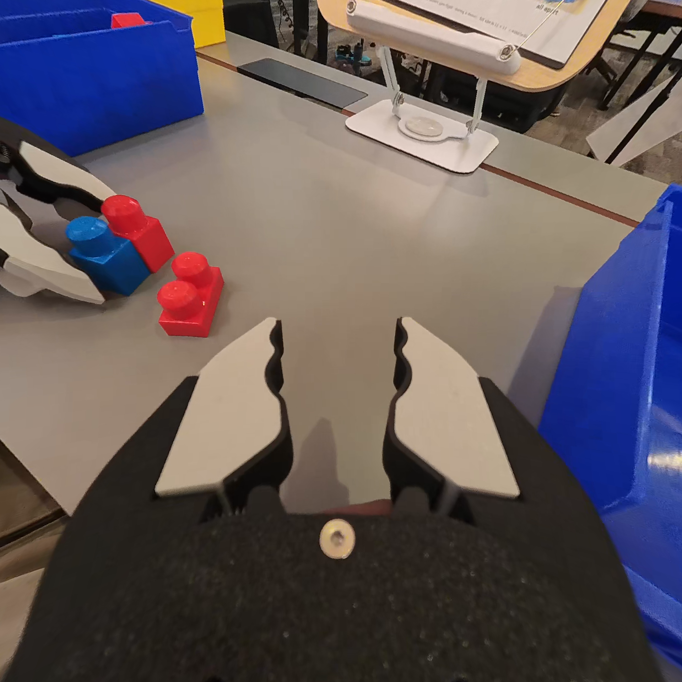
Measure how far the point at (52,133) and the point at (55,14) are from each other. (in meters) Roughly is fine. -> 0.24 meters
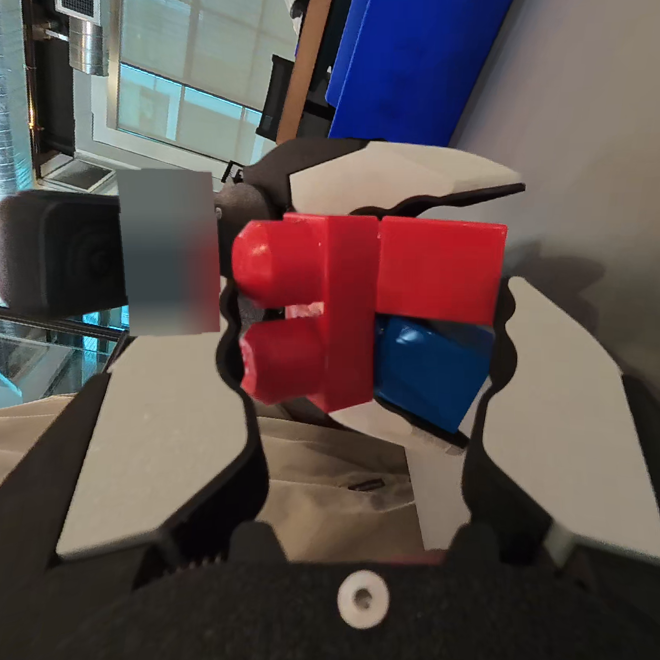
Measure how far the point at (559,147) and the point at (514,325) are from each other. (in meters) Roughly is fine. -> 0.16 meters
